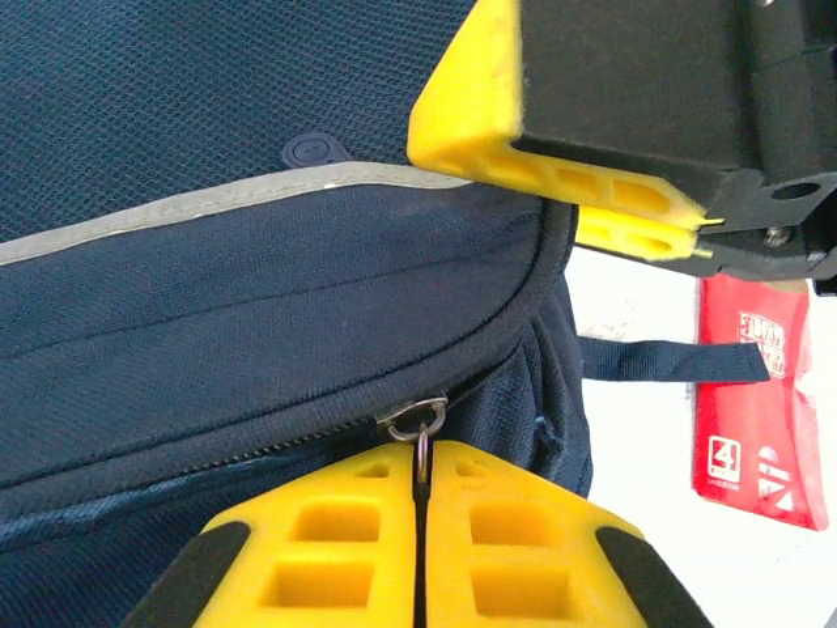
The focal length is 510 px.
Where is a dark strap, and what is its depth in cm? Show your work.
Location: (649, 360)
Opposite edges: (673, 381), (675, 343)
Size in pixels = √((675 - 673)² + (381 - 343)²) = 38 px
True size ≈ 2.2 cm
Depth = focal length · true size / size in pixels = 510 · 2.2 / 38 = 29.5 cm
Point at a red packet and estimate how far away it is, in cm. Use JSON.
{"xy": [756, 445], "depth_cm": 28.7}
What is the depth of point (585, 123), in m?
0.079
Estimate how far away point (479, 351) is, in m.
0.087
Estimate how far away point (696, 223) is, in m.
0.088
